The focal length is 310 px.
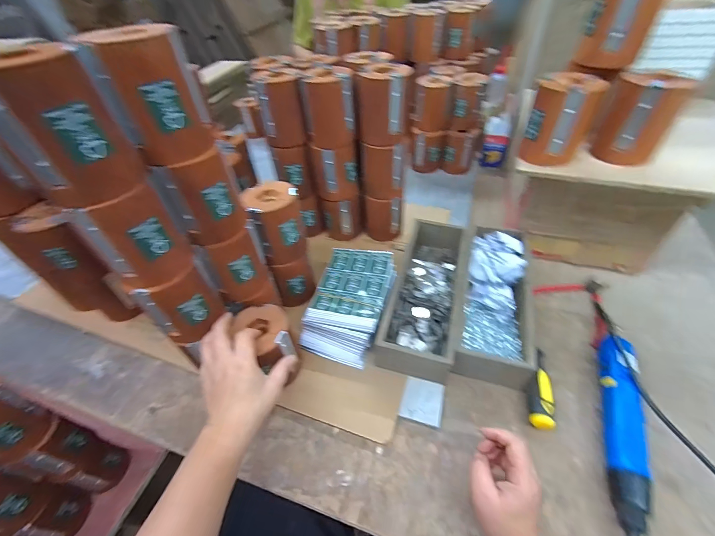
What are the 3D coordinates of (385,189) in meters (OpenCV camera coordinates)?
(0.050, -0.142, 0.569)

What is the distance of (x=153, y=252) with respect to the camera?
307 mm

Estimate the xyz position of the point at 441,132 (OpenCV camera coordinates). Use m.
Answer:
(0.199, -0.322, 0.747)

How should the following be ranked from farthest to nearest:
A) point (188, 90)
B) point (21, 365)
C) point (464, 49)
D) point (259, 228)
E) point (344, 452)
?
point (464, 49) > point (21, 365) > point (259, 228) > point (344, 452) > point (188, 90)

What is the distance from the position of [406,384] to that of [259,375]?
0.682ft

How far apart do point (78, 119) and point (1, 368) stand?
1.620ft

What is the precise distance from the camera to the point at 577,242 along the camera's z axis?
54.6 cm

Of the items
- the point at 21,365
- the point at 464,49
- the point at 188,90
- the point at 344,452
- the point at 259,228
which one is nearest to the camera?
the point at 188,90

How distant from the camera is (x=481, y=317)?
0.50 meters

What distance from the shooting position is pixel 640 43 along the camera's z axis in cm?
41.4

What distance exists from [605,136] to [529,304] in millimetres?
253

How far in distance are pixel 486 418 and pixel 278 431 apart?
275mm

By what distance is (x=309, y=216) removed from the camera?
633mm

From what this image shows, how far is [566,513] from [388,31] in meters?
0.97

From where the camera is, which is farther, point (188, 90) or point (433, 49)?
point (433, 49)

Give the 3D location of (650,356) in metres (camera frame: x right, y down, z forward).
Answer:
(0.414, 0.125, 0.443)

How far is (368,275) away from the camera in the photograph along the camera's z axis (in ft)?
1.67

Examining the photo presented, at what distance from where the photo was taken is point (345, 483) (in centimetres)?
37.3

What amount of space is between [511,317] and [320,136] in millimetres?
420

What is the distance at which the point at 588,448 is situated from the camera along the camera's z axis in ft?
1.27

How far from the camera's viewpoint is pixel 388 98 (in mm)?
466

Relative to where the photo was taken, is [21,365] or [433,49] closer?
[21,365]

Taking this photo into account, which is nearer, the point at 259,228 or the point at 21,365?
the point at 259,228
